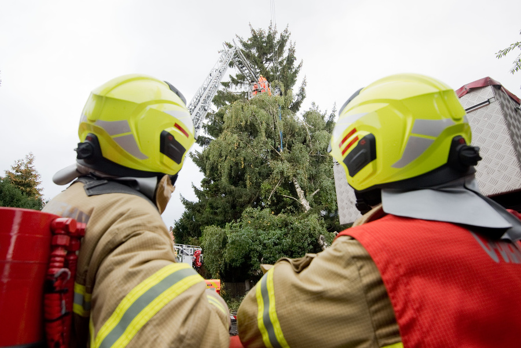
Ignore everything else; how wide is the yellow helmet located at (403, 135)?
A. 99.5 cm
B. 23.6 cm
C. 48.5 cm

B

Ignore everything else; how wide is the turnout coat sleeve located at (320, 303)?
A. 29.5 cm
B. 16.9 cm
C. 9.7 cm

B

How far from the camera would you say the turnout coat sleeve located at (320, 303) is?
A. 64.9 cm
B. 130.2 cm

A

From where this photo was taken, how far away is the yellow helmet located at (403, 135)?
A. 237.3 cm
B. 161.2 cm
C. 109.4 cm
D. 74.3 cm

D

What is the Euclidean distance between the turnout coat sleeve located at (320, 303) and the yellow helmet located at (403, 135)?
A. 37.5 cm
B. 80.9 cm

A

